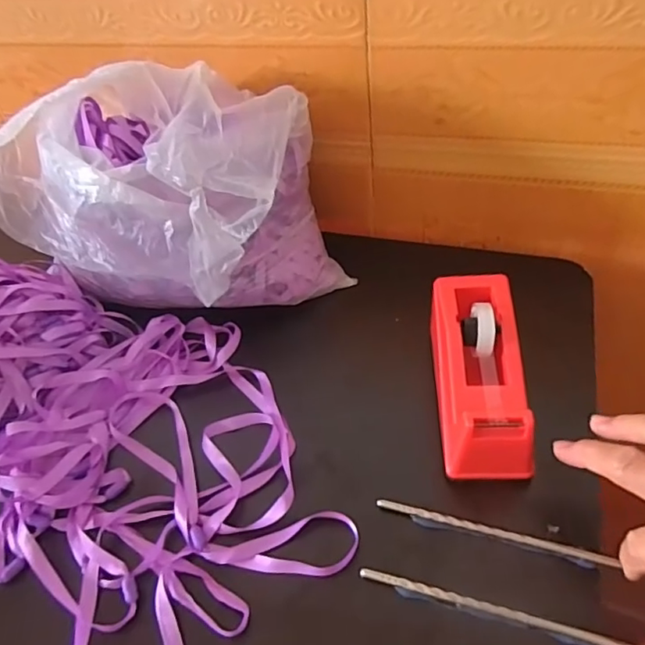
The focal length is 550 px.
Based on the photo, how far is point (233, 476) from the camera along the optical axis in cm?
40.8

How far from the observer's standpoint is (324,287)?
0.542 meters

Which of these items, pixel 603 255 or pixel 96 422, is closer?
pixel 96 422

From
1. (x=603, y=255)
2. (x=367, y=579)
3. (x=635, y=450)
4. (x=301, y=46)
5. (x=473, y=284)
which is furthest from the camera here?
(x=603, y=255)

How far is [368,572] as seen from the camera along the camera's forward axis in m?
0.358

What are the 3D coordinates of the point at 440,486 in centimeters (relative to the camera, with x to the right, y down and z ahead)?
(8.6, 11.9, 39.9)

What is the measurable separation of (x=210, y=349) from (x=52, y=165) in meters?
0.202

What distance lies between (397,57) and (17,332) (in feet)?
1.346

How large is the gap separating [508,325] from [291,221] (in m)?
0.219

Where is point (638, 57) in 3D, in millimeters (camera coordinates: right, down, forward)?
(248, -208, 431)

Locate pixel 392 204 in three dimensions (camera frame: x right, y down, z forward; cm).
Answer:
(7.6, -12.8, 59.5)

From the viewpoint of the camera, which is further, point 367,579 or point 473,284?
point 473,284

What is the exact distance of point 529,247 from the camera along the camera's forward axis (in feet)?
1.916

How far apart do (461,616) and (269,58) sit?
48.2 cm

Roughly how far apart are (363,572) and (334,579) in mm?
19

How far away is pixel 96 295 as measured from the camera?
1.797 feet

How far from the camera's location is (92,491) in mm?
415

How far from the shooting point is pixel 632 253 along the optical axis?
0.556 m

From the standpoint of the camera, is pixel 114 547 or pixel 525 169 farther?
pixel 525 169

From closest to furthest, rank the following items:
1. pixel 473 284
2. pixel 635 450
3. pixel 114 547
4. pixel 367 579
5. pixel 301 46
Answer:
pixel 635 450, pixel 367 579, pixel 114 547, pixel 473 284, pixel 301 46

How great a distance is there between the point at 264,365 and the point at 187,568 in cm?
26.2

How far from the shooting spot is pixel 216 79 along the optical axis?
511 millimetres

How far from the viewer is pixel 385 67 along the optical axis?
490 millimetres
